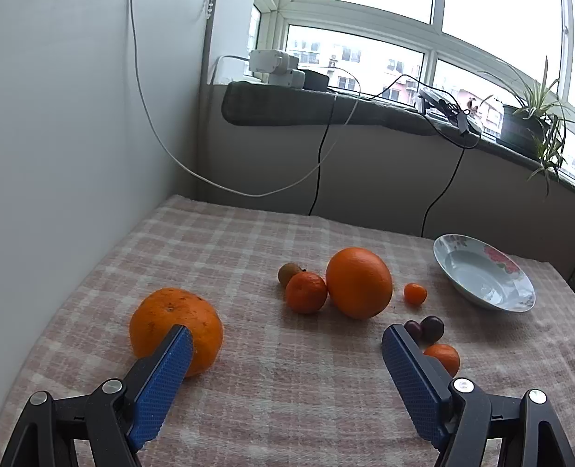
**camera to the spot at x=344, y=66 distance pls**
112.4 centimetres

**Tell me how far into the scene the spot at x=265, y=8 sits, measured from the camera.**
89.0 centimetres

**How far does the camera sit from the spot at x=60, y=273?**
22.1 centimetres

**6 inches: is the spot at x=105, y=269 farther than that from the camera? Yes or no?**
yes

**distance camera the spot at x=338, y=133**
50.9 centimetres

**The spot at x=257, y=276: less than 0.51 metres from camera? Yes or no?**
yes

